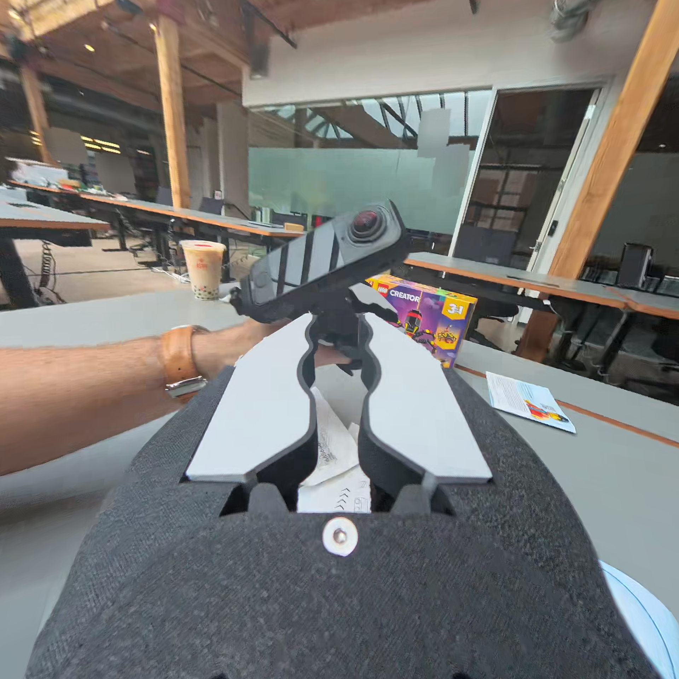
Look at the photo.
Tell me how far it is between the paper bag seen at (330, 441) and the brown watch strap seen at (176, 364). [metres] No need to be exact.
About 0.16 m
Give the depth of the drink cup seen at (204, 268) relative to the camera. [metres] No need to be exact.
About 0.64 m
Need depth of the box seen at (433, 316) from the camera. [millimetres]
About 440 mm
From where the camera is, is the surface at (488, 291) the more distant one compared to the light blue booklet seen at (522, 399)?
Yes
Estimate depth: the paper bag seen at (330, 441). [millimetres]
About 285 mm
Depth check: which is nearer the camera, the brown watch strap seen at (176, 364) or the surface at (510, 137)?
The brown watch strap seen at (176, 364)
